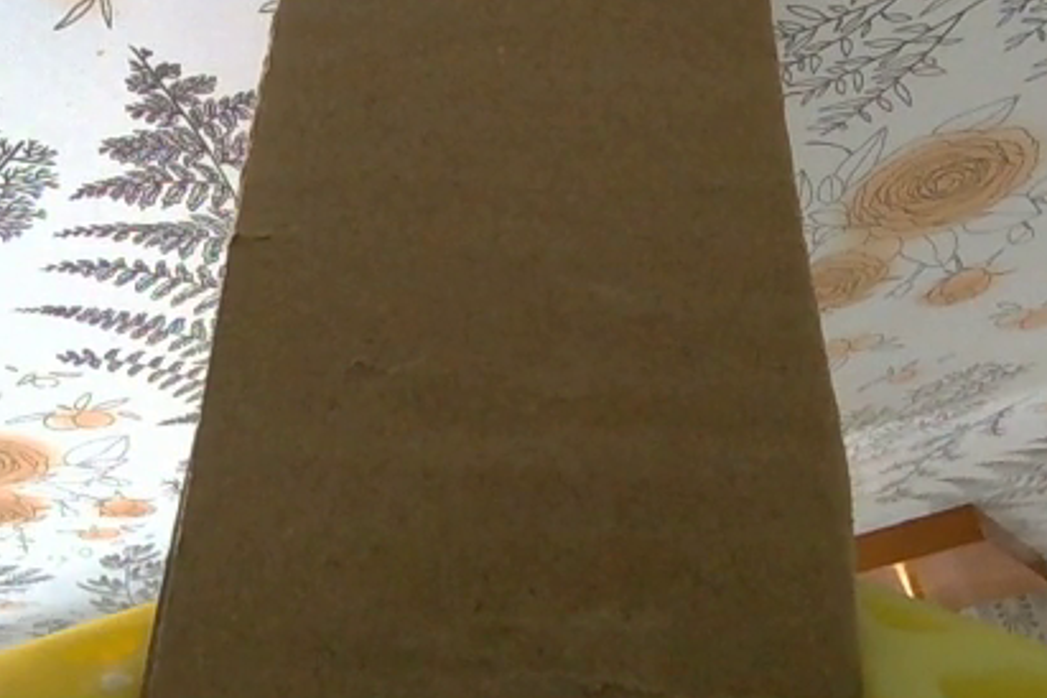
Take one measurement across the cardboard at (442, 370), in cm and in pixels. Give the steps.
True size ≈ 5.0 cm
Opposite edges: (210, 370), (826, 370)
Size in pixels = 826 - 210 = 616 px
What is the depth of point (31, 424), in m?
0.25
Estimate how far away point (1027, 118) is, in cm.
19.2
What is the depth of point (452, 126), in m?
0.09
